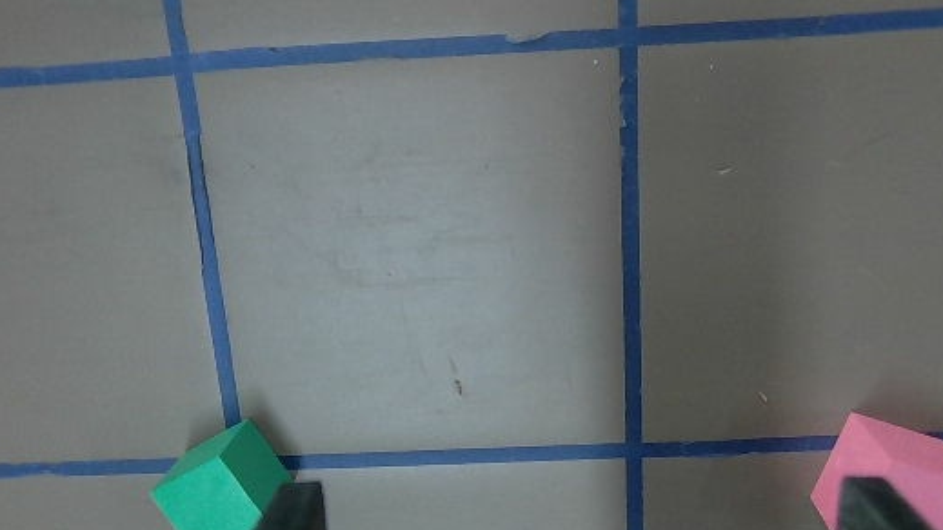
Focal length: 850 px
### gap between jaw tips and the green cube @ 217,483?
35.5cm

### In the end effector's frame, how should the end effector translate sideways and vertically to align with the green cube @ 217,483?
left 18.2cm and down 12.8cm

